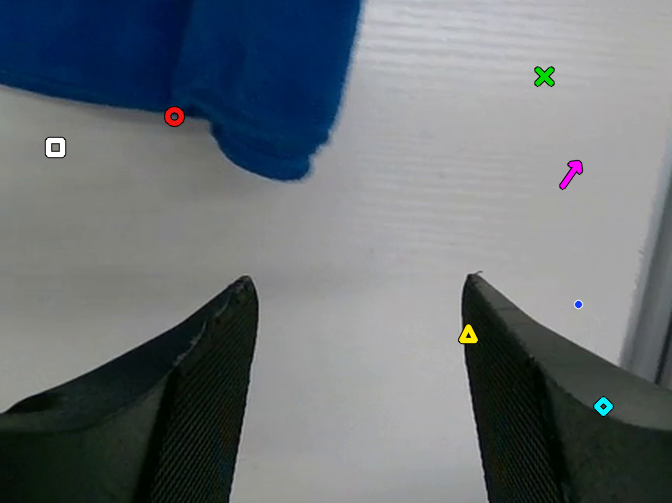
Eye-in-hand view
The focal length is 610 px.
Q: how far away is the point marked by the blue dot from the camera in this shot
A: 28.0 centimetres
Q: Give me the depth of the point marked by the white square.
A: 23.0 centimetres
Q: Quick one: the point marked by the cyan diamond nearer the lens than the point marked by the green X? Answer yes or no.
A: yes
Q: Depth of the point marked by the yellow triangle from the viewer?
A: 14.4 centimetres
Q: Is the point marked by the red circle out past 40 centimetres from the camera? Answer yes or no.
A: no
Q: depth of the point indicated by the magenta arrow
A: 25.3 centimetres
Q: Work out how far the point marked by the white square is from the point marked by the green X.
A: 19.3 centimetres
